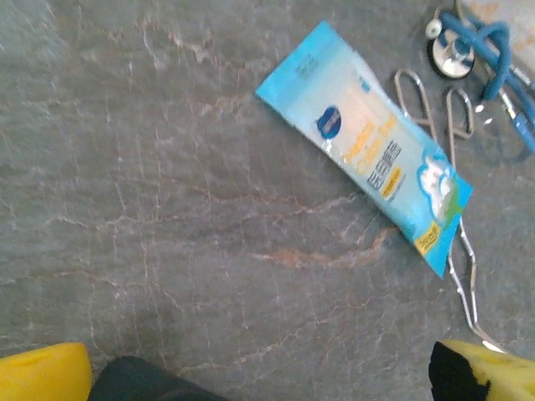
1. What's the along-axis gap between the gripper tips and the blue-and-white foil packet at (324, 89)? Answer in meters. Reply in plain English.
It's 0.180 metres.
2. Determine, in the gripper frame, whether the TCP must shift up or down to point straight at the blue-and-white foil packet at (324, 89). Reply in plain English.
Shift up.
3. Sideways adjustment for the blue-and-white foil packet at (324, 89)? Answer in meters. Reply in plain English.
It's 0.042 metres right.
